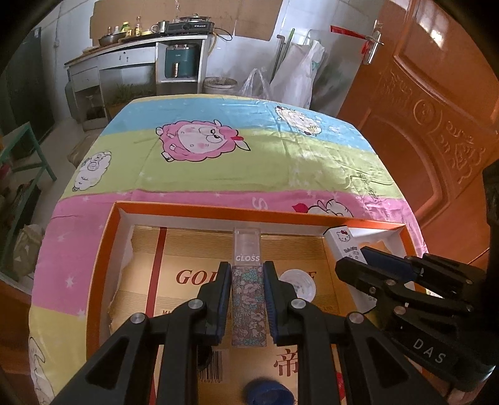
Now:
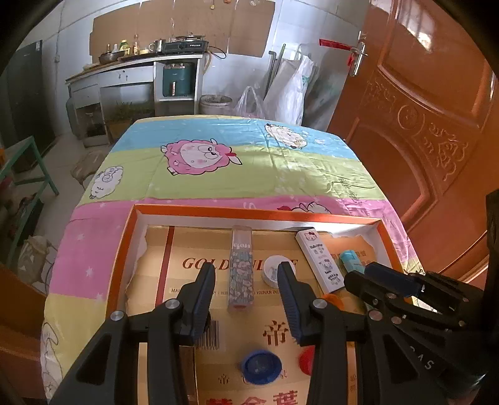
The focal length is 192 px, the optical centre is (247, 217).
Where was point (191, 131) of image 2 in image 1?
[192, 112]
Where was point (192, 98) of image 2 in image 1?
[195, 80]
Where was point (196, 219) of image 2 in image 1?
[193, 220]
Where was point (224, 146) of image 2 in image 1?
[229, 129]
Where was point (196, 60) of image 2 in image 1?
[200, 41]
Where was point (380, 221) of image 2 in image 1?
[405, 227]
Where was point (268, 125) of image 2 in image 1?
[279, 108]
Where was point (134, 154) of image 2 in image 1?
[125, 137]
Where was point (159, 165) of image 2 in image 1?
[153, 149]
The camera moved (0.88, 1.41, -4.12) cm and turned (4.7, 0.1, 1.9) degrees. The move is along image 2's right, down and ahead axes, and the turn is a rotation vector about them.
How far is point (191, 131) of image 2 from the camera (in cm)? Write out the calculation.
In image 1: (192, 112)
Lens distortion: too large to triangulate
Estimated depth ≈ 33.6 cm
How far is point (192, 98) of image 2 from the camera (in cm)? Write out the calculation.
In image 1: (195, 80)
Lens distortion: too large to triangulate
Estimated depth ≈ 123.0 cm
